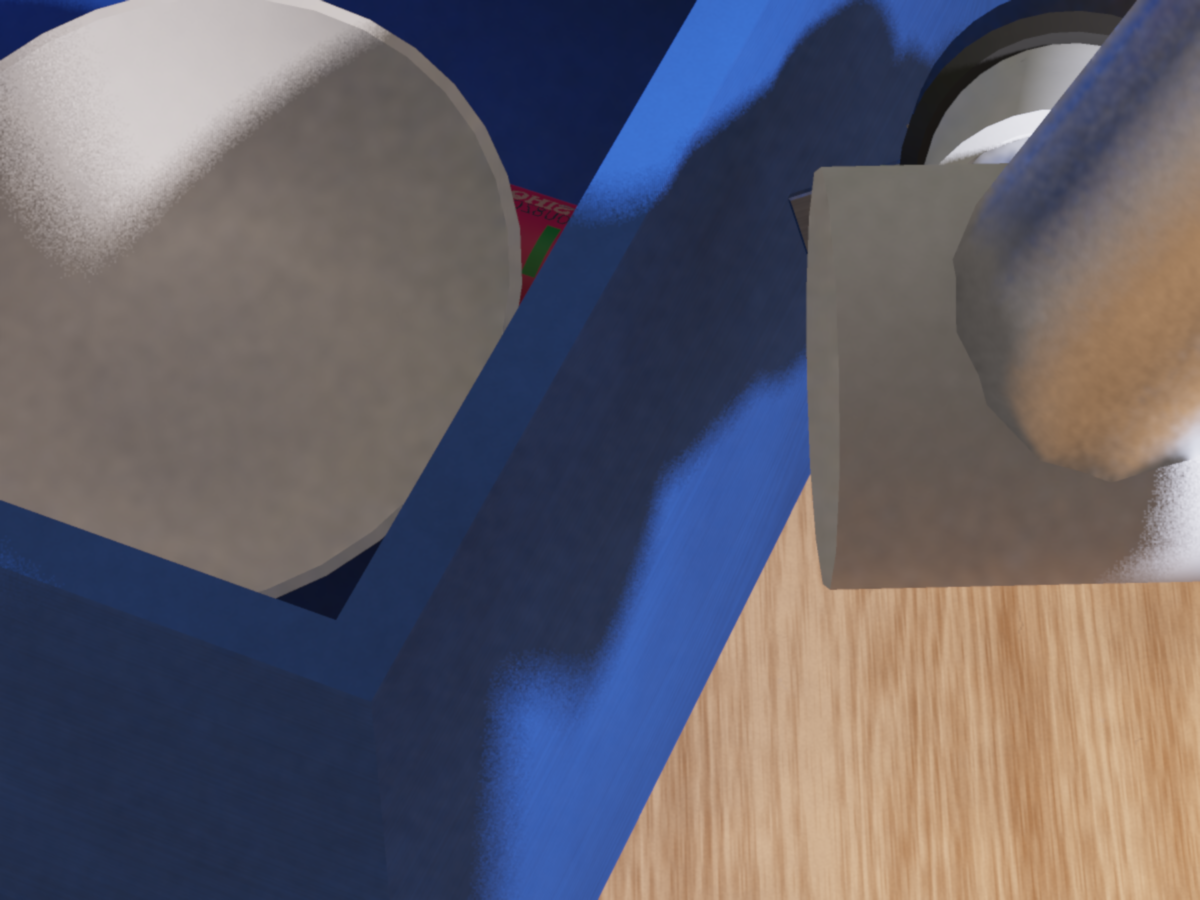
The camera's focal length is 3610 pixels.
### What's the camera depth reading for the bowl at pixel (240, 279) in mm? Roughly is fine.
908

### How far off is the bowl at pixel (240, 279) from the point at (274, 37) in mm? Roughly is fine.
61

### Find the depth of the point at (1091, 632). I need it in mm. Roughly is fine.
912

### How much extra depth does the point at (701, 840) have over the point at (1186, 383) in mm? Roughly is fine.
378

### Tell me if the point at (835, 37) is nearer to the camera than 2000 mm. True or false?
true

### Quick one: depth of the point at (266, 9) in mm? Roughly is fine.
897

